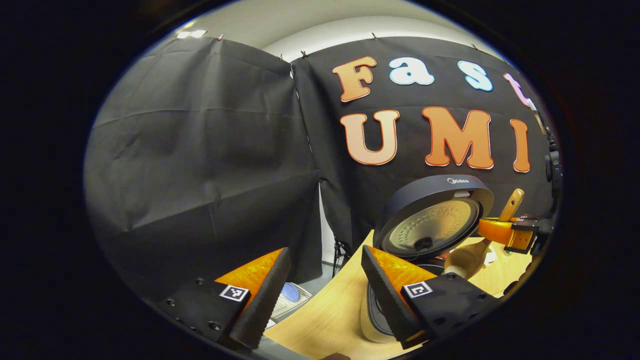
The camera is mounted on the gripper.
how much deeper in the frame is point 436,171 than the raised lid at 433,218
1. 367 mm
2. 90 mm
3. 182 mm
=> 1. 367 mm
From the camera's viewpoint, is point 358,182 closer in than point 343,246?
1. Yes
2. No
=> 1. Yes
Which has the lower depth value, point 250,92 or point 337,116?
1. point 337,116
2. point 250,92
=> 2. point 250,92
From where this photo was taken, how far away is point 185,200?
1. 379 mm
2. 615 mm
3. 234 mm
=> 1. 379 mm
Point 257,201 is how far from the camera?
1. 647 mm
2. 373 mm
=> 1. 647 mm
